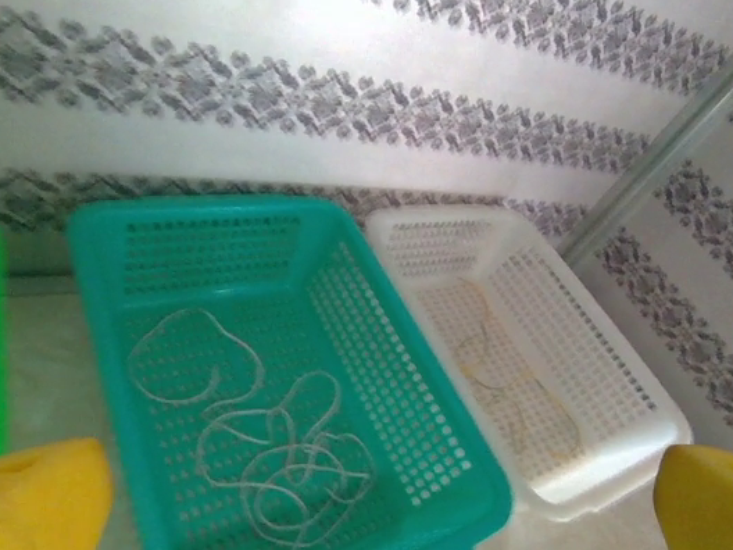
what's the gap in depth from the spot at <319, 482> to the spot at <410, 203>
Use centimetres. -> 18.9 centimeters
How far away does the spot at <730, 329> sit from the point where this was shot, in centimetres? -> 70.4 centimeters
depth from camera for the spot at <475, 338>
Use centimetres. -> 67.3 centimeters
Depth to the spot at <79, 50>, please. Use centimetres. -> 38.6 centimeters
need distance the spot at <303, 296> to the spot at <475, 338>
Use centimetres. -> 22.4 centimeters
